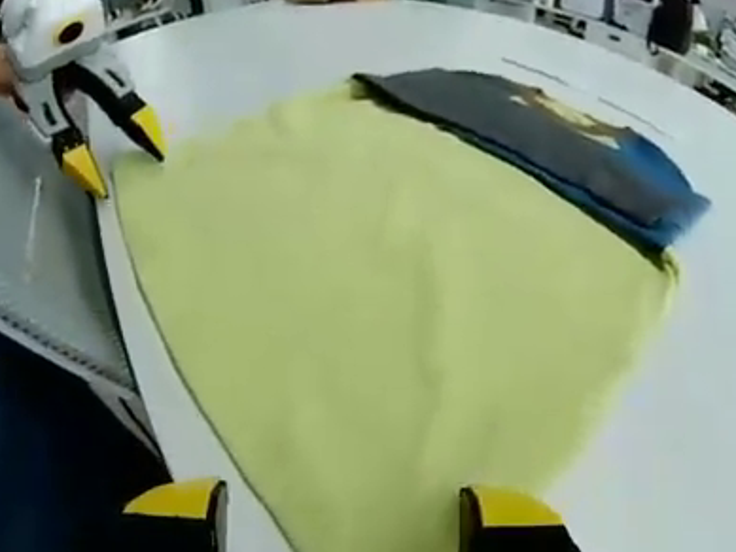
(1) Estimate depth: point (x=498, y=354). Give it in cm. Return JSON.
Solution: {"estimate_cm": 15.5}
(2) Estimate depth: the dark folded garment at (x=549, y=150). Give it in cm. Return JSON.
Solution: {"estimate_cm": 28.2}
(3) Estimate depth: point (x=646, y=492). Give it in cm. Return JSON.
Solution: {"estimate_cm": 10.8}
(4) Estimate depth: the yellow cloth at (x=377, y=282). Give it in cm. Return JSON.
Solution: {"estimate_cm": 18.3}
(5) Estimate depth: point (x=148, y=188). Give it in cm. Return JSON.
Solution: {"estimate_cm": 25.3}
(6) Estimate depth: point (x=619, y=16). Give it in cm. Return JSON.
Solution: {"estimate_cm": 159.6}
